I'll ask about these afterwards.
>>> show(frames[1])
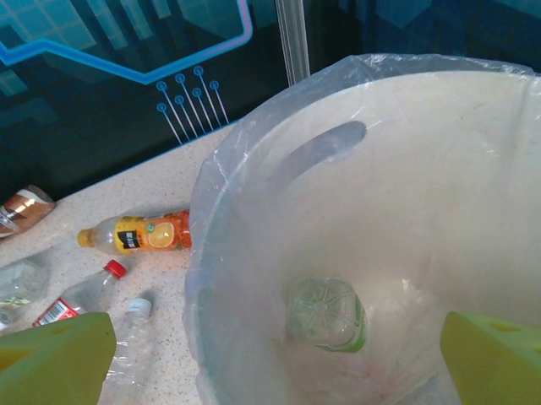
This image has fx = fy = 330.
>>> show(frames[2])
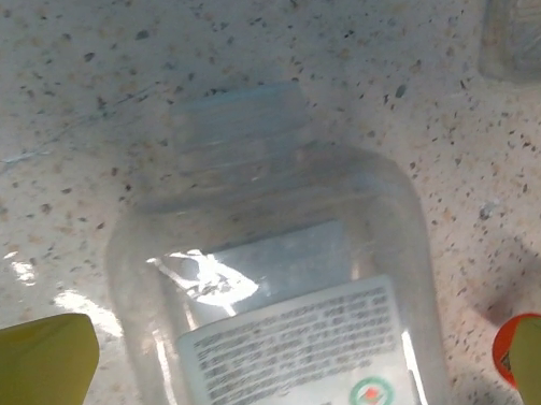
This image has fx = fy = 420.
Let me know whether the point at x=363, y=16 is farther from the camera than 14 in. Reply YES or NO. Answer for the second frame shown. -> NO
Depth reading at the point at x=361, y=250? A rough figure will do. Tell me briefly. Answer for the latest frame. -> 4 in or so.
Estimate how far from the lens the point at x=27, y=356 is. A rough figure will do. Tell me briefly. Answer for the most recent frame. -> 3 in or so.
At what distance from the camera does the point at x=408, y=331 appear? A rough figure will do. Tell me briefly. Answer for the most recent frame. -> The point at x=408, y=331 sits about 5 in away.
